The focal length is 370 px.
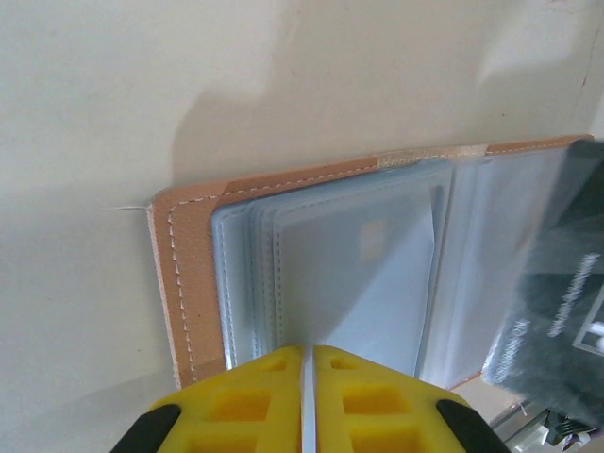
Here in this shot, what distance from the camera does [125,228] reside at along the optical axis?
0.240ft

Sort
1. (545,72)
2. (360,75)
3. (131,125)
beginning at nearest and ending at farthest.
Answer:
(131,125) < (360,75) < (545,72)

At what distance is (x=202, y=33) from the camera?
6.8 cm

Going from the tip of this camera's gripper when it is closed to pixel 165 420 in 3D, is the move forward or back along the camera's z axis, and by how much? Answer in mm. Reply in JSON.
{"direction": "back", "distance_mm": 34}

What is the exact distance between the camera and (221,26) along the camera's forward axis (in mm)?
70

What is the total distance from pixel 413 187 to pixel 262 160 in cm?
4.1

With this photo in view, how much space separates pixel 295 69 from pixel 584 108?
13.9cm

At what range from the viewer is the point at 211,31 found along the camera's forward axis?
6.9 centimetres

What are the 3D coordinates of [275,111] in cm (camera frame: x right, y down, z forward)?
(-0.6, -2.5, 8.1)

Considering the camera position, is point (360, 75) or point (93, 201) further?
point (360, 75)

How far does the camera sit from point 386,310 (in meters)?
0.11

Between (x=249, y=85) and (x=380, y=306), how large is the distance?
0.225 feet

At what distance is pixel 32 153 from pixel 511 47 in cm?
13.0

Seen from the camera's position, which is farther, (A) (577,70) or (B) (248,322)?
(A) (577,70)

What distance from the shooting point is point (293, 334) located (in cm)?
9.2

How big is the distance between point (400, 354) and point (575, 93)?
0.12m

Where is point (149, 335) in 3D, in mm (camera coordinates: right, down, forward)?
(-35, 25, 84)

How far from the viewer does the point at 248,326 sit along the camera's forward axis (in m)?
0.09

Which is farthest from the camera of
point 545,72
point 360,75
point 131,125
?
point 545,72

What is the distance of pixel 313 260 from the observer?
8.7cm

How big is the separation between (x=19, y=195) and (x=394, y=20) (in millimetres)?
88

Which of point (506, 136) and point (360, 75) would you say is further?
point (506, 136)

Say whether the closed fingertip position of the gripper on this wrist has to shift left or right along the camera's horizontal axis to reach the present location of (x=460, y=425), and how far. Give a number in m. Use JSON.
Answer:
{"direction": "right", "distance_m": 0.023}

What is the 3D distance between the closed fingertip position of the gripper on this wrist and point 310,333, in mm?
7

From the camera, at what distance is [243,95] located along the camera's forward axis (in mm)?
77

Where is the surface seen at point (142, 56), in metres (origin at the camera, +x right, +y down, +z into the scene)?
(-0.028, -0.030, 0.065)

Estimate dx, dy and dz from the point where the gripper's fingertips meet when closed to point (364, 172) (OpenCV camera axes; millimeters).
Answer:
(15, -49, 5)
